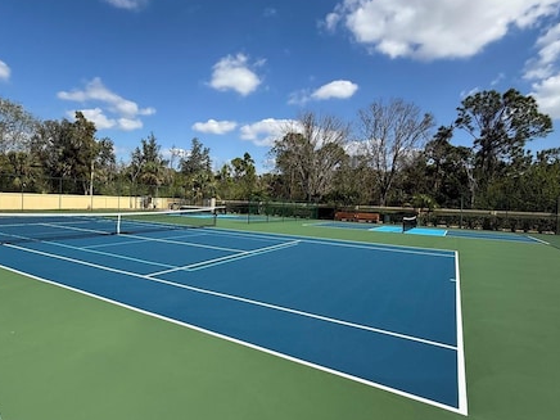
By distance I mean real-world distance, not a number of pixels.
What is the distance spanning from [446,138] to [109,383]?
149 ft

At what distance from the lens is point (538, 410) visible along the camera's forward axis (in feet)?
12.4

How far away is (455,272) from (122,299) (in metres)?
8.72

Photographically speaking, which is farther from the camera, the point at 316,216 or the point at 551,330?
the point at 316,216

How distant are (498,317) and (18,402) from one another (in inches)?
275

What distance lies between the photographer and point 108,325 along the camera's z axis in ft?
17.2

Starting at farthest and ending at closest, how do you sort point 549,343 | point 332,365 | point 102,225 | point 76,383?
point 102,225
point 549,343
point 332,365
point 76,383

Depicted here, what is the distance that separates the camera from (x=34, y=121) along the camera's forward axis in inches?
1605

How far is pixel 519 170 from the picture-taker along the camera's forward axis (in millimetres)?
40605

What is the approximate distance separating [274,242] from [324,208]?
1905 cm

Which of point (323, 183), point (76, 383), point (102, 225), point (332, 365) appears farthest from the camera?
point (323, 183)

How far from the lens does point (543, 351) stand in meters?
5.33

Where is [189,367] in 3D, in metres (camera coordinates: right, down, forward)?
(-1.02, 1.76, 4.16)

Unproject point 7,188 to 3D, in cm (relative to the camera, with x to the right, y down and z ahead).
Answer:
(-2232, -177, 2916)

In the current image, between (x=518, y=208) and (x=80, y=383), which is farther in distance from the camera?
(x=518, y=208)

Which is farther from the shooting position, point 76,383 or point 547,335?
point 547,335

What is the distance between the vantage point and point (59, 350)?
438 cm

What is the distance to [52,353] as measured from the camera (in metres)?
4.26

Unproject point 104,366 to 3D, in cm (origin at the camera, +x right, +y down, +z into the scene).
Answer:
(-194, 173, 404)

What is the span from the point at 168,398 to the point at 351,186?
1561 inches

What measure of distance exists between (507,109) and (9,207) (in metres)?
47.8

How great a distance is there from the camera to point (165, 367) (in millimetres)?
4118

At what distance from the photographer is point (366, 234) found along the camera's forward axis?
855 inches
